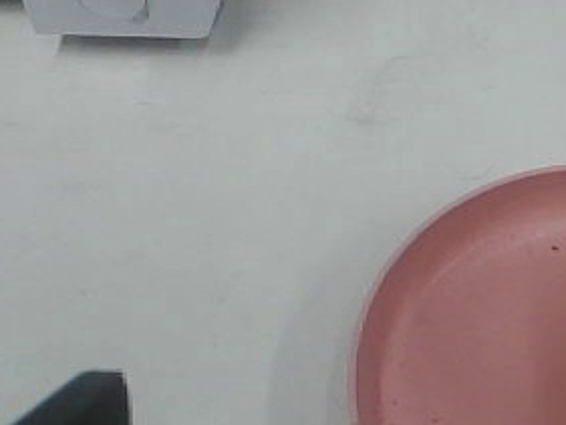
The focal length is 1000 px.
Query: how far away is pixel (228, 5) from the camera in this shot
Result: approx. 57.7 cm
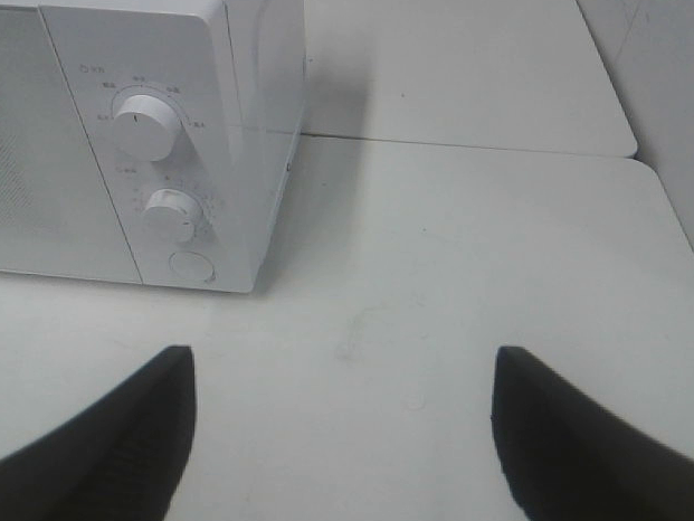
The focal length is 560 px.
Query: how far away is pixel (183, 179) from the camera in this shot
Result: approx. 37.7 cm
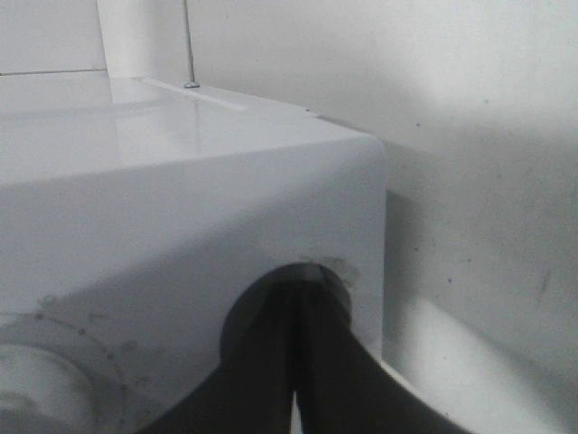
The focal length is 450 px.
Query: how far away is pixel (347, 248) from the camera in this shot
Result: approx. 11.1 cm
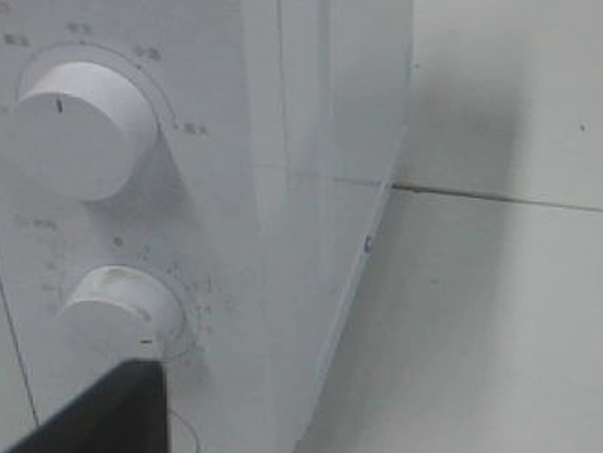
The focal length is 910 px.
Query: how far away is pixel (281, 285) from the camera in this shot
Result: approx. 32.4 cm
